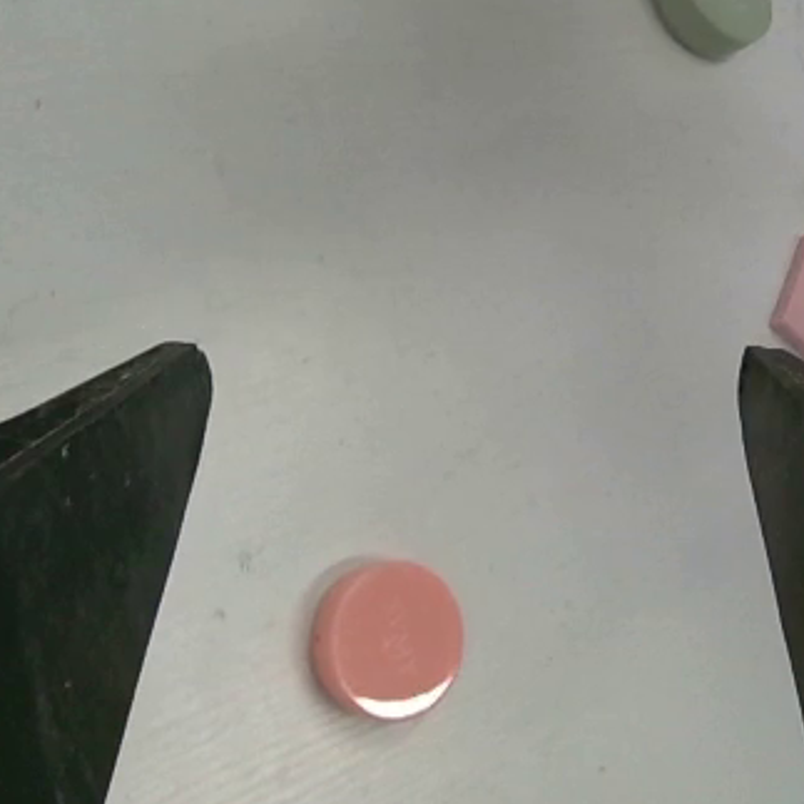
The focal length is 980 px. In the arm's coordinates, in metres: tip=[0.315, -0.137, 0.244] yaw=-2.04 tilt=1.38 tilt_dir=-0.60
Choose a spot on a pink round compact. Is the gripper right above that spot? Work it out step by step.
Pink round compact: pixel (387, 640)
Spot straight below the gripper: (103, 560)
Error right in the image ≈ 0.099 m
Error up in the image ≈ -0.021 m
Image right, in the arm's axes = (cos(yaw), sin(yaw)) = (cos(-2.04), sin(-2.04)) = (-0.452, -0.892)
Image up, in the arm's axes = (-sin(yaw), cos(yaw)) = (0.892, -0.452)
Move = error right × image right + error up × image up = 0.099 × (-0.452, -0.892) + (-0.021) × (0.892, -0.452) = (-0.063, -0.079) m
New position = tip + move = (0.315, -0.137) + (-0.063, -0.079) = (0.252, -0.216) m
Length of the move = √((-0.063)² + (-0.079)²) = 0.101 m
Lined up (within 0.02 m)? 0.101 ≥ 0.02, so no
